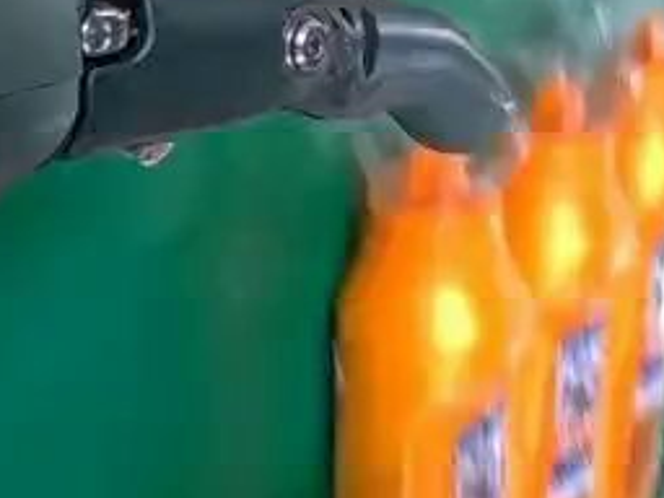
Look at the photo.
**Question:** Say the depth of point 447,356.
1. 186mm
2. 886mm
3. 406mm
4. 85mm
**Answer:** 3

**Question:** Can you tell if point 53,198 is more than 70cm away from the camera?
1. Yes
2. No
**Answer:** 2

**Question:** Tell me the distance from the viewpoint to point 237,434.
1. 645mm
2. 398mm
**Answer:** 2

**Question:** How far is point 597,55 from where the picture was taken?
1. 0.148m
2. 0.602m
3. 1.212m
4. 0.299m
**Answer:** 2

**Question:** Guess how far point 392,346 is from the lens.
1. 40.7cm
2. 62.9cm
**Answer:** 1

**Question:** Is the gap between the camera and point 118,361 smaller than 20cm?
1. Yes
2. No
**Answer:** 2

